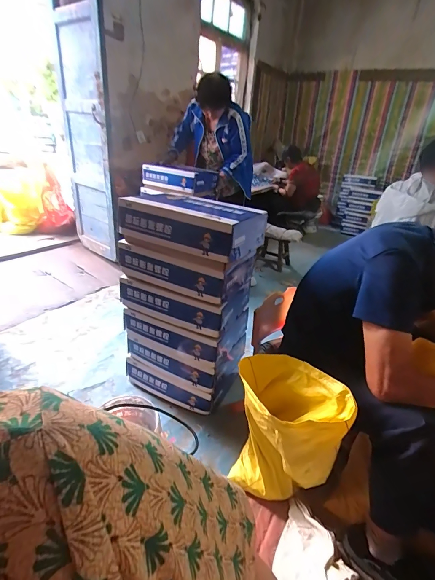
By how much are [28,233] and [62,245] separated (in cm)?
32.9

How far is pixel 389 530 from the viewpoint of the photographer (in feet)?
2.323

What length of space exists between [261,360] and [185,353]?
0.314 metres

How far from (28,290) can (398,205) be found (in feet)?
7.268

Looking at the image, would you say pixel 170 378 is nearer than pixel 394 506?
No

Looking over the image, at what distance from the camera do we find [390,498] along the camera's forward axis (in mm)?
689

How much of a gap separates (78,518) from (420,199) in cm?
170.1

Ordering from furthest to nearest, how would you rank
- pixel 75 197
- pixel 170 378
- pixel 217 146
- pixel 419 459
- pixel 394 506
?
pixel 75 197 → pixel 217 146 → pixel 170 378 → pixel 394 506 → pixel 419 459

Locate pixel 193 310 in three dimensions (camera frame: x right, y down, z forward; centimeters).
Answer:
(-7.8, 6.8, 101.3)

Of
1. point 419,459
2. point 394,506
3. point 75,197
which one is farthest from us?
point 75,197

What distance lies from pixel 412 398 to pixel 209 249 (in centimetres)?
59.5

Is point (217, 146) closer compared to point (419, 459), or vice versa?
point (419, 459)

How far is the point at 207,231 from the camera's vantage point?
2.821ft

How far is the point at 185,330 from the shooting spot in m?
1.055

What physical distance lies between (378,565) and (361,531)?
0.254 ft

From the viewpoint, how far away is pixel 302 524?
85.1 centimetres

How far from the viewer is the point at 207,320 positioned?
1.005 meters

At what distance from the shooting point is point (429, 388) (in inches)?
25.76

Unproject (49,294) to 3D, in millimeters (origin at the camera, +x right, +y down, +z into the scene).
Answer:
(-1099, 32, 2023)

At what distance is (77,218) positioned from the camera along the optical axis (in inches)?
91.06

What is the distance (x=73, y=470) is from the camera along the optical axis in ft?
0.405

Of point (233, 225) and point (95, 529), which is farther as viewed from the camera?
point (233, 225)

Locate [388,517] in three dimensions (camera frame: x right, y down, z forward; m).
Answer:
(0.388, 0.518, 0.705)
